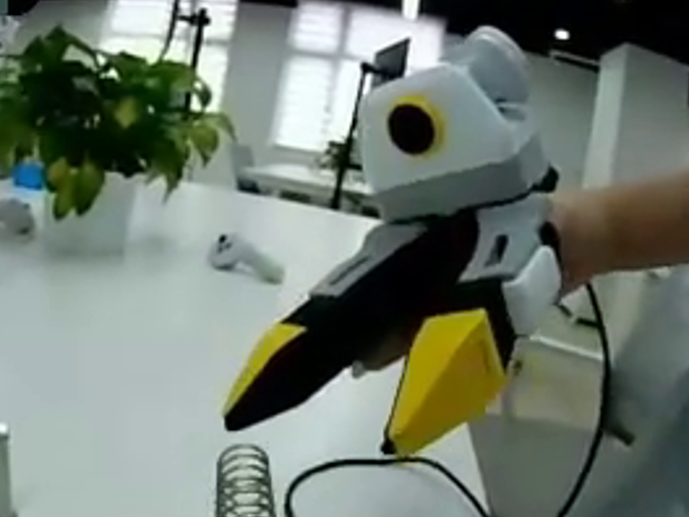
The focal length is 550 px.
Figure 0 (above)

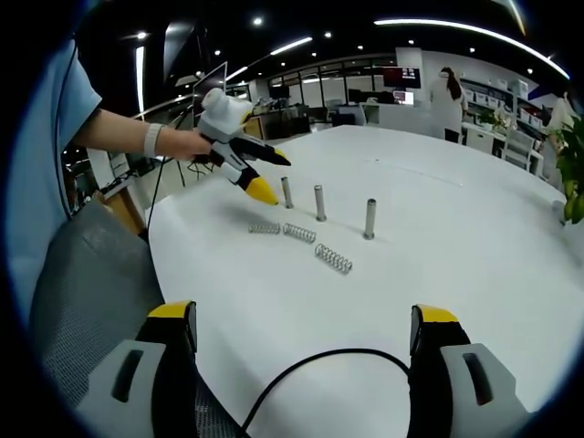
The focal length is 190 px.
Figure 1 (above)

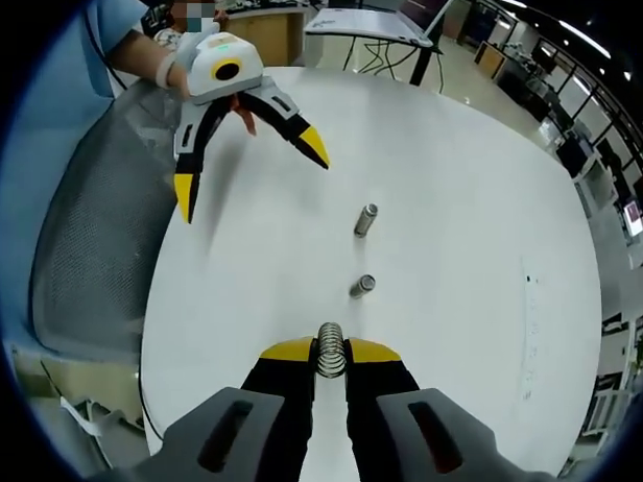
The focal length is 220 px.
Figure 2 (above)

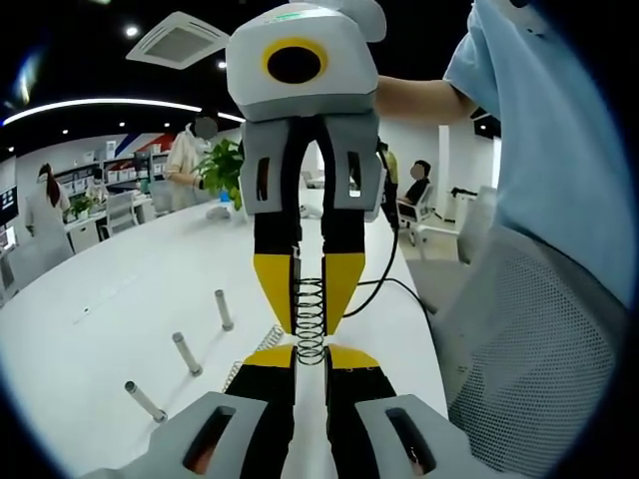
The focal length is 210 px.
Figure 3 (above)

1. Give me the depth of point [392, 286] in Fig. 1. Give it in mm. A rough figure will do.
It's roughly 190 millimetres from the lens.
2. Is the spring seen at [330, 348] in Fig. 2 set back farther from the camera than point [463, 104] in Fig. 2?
nope
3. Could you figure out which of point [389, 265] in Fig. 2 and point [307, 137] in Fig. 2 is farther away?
Point [389, 265] in Fig. 2, by depth.
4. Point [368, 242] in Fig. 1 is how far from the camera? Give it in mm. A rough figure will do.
Maybe 254 millimetres.
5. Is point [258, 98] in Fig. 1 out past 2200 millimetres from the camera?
yep
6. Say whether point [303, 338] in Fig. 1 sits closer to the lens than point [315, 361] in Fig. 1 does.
nope
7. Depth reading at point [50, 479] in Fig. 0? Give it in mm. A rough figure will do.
265 millimetres.
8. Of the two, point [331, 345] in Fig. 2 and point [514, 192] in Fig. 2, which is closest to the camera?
Point [331, 345] in Fig. 2, by the look of it.
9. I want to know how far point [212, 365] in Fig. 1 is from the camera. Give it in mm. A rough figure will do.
That's 136 millimetres.
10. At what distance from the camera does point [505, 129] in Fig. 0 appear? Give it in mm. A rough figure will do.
Roughly 219 millimetres.
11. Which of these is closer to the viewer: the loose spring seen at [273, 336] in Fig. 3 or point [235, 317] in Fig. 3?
That would be the loose spring seen at [273, 336] in Fig. 3.
